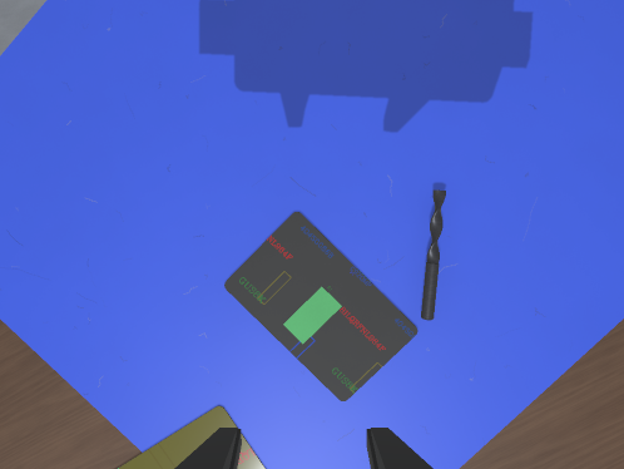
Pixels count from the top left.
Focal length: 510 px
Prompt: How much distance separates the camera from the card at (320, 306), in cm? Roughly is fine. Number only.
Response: 26

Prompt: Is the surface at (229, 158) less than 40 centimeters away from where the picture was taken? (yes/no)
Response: yes

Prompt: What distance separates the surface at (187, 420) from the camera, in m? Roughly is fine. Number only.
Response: 0.27

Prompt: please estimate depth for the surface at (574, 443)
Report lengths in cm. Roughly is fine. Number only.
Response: 26

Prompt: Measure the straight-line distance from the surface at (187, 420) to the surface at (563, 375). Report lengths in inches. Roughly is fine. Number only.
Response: 8

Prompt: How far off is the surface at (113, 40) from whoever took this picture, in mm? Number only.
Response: 248

